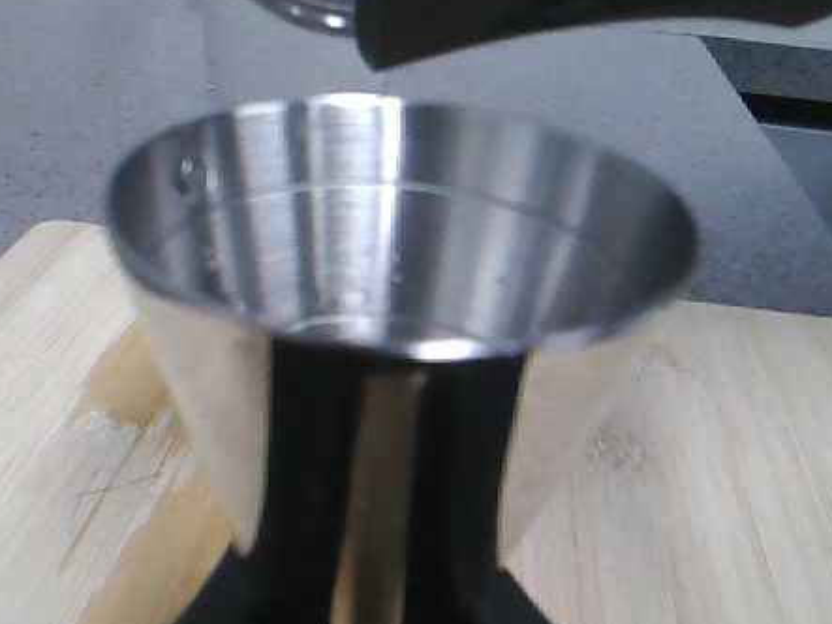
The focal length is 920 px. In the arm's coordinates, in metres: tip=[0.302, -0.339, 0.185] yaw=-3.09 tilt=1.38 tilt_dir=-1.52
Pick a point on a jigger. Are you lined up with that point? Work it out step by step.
Jigger: pixel (400, 299)
Where the gripper would land if lowered vertically: below the picture
Gap right in the picture ≈ 0.003 m
Gap up in the picture ≈ 0.009 m
Picture right, in the arm's axes = (cos(yaw), sin(yaw)) = (cos(-3.09), sin(-3.09)) = (-0.999, -0.052)
Picture up, in the arm's axes = (-sin(yaw), cos(yaw)) = (0.052, -0.999)
Move = gap right × picture right + gap up × picture up = 0.003 × (-0.999, -0.052) + 0.009 × (0.052, -0.999) = (-0.003, -0.009) m
New position = tip + move = (0.302, -0.339) + (-0.003, -0.009) = (0.299, -0.348) m
Distance to move = √((-0.003)² + (-0.009)²) = 0.009 m
Lined up (within 0.02 m)? 0.009 < 0.02, so yes
